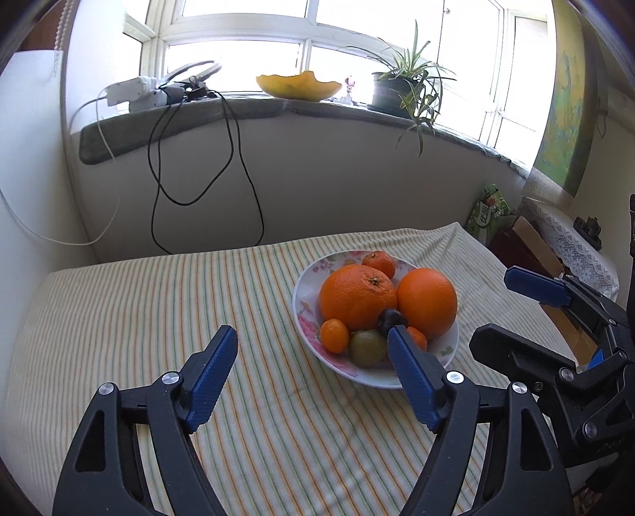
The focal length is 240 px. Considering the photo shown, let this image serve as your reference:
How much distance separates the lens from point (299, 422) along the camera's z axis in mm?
163

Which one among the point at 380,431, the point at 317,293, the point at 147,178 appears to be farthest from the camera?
the point at 147,178

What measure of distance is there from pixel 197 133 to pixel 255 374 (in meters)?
0.396

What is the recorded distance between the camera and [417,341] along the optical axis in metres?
0.181

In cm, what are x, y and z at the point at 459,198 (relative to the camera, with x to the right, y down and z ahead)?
(49.1, -21.6, 68.6)

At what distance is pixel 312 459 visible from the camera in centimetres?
13.9

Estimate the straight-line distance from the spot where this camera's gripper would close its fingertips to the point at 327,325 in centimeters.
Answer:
6.7

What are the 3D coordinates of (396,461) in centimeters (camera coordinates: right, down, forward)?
(6.7, 15.7, 13.7)

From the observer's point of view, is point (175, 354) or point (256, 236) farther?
point (256, 236)

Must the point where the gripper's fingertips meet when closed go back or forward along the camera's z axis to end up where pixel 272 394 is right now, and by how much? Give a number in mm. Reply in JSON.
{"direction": "forward", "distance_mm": 51}

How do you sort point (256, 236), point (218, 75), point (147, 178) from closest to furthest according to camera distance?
point (147, 178)
point (256, 236)
point (218, 75)

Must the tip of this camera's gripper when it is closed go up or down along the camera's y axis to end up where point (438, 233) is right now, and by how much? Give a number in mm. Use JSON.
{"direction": "up", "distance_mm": 90}

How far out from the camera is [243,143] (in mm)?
400

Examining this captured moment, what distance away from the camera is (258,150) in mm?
419

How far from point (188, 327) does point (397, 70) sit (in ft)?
2.117

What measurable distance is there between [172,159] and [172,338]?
1.083 feet

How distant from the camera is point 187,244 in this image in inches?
19.01

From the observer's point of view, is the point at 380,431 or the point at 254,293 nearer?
the point at 380,431

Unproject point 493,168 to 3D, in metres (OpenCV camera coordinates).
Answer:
(0.643, -0.339, 0.640)

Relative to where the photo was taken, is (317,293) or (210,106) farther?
(210,106)

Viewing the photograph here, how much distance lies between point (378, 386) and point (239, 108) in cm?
45.4

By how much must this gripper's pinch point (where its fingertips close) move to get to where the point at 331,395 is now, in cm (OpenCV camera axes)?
(1.6, 7.8, 5.5)

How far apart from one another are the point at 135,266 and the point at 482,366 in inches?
17.64

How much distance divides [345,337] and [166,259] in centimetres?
25.1

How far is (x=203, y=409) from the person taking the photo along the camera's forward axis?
0.217ft

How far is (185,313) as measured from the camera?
23.0 centimetres

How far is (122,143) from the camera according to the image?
11.83 inches
